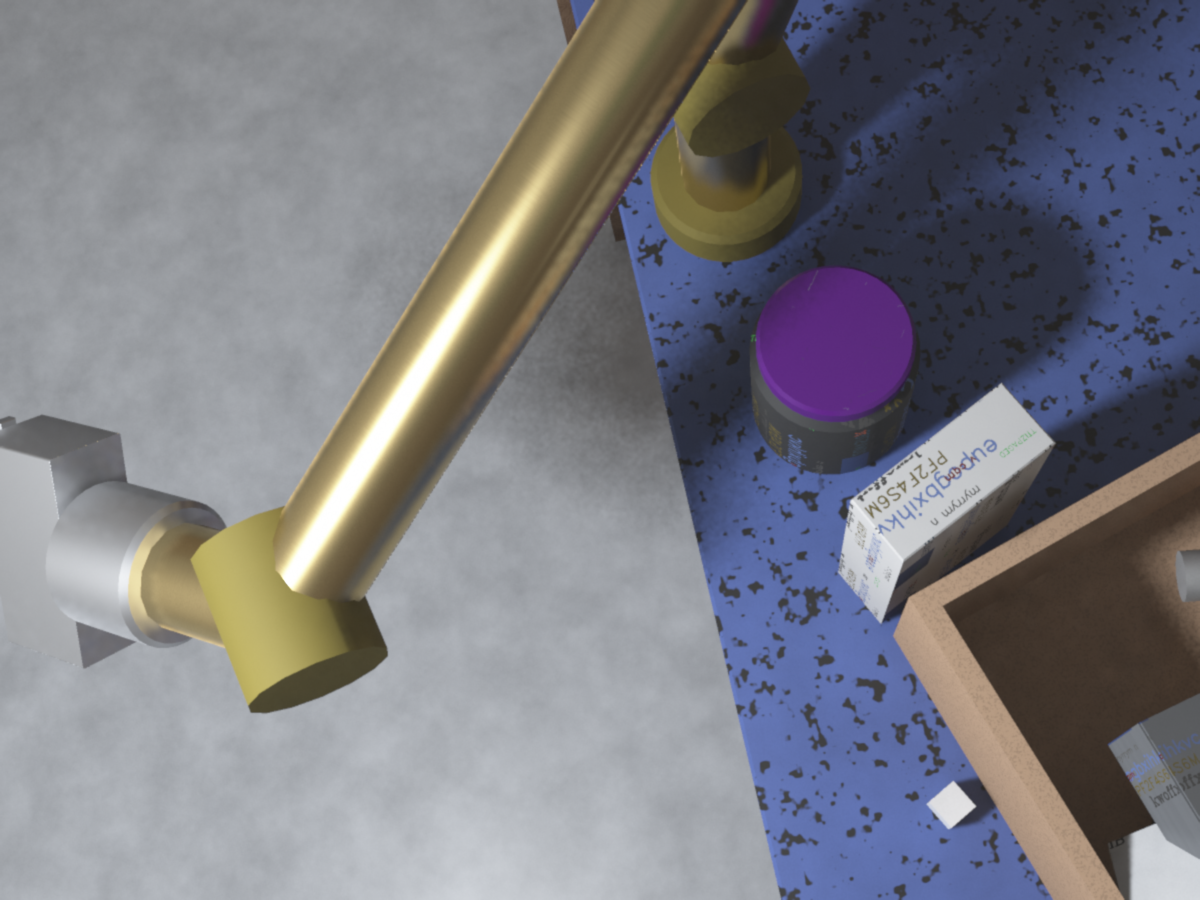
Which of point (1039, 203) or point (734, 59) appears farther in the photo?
point (1039, 203)

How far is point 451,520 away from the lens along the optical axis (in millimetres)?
1749

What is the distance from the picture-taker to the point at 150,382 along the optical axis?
5.984 ft

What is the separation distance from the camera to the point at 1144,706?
90.5 cm

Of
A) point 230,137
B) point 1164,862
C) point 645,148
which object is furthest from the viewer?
point 230,137

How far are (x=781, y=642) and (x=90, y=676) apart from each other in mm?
1030

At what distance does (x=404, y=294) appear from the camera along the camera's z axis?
5.973 ft

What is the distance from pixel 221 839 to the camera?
168.7 centimetres

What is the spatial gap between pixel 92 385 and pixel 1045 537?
4.180 feet

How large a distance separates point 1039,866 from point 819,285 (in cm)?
32.1

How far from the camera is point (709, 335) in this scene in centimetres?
98.8

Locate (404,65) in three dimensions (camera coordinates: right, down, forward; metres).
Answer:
(-0.219, -0.431, 1.893)

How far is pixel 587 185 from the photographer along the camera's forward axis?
0.68 metres

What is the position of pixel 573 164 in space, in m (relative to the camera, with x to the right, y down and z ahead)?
(-0.011, -0.114, 0.672)

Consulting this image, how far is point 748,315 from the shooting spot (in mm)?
989

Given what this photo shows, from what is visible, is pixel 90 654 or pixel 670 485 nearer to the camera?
pixel 90 654

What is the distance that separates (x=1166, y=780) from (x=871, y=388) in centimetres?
23.3
